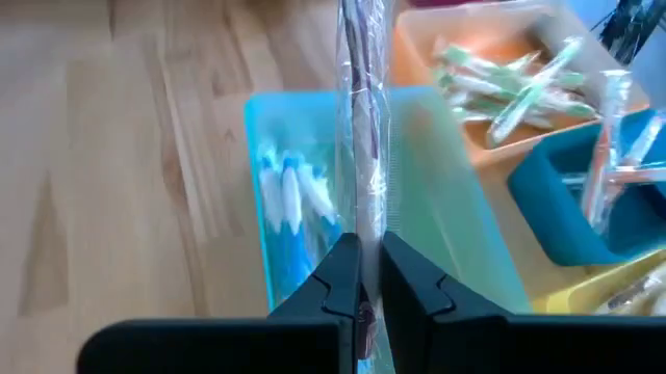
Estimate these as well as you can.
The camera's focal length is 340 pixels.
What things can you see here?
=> Light blue, orange, dark blue and yellow bins, slim plastic-wrapped items, blue and white items, and a black gripper.
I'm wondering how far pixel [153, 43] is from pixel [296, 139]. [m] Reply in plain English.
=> They're about 0.20 meters apart.
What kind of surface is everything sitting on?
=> The things are on a light brown wooden surface.
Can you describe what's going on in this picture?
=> A black gripper is holding a long, thin item in clear plastic wrapping above a light blue bin with a few blue and white items inside. To the right are more colorful bins, including an orange one with green and white wrapped items and a darker blue one with more wrapped items. Everything is on a wooden surface.
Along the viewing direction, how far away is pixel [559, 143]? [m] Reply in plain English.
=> Roughly 0.34 meters from the viewpoint.
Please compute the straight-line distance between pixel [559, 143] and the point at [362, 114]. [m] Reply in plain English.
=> Just about 0.32 meters.
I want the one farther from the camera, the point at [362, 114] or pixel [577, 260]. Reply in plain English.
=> Looks like pixel [577, 260].
